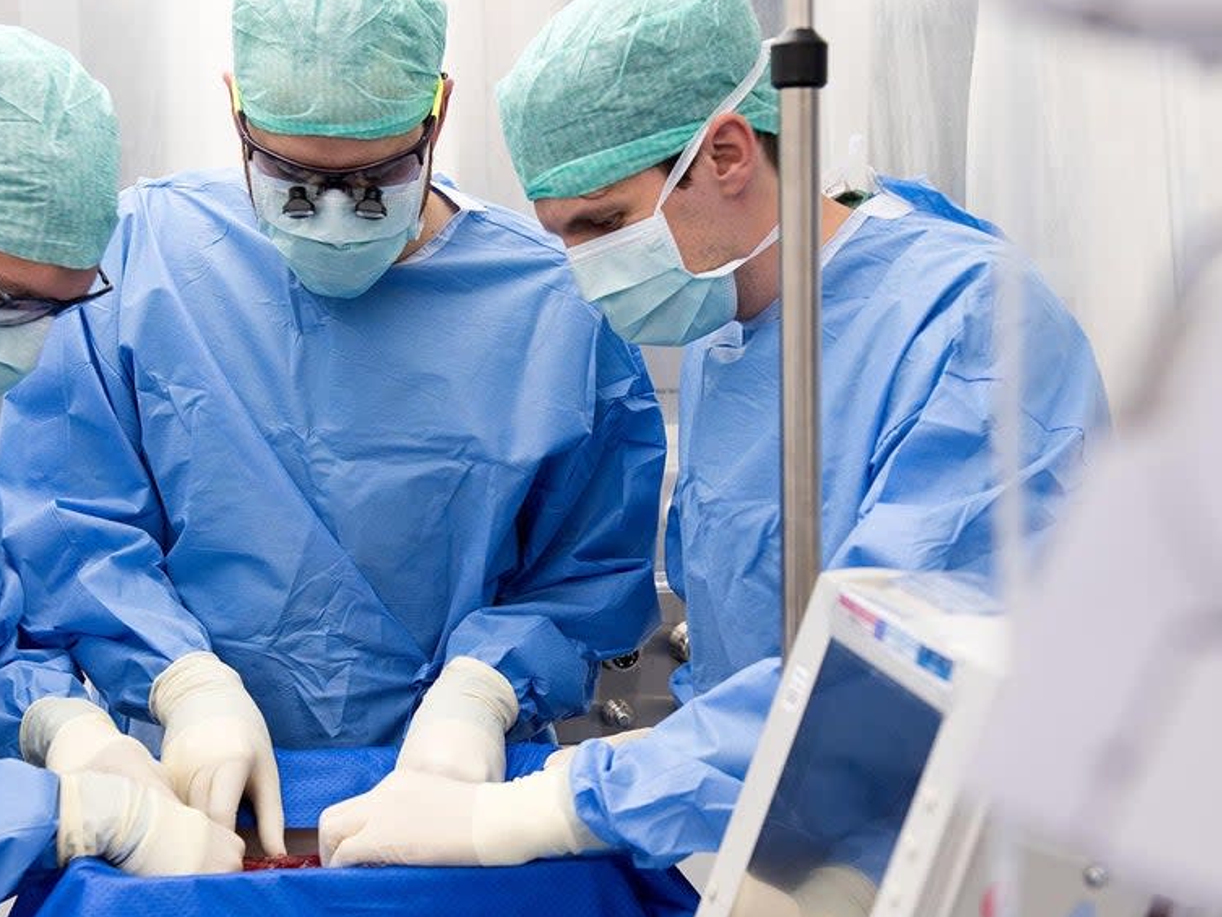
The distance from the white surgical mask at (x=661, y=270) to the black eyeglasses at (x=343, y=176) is 0.9 feet.
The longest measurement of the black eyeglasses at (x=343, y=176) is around 0.5 feet.
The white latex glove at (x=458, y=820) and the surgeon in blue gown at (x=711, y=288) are 1.5 feet apart.
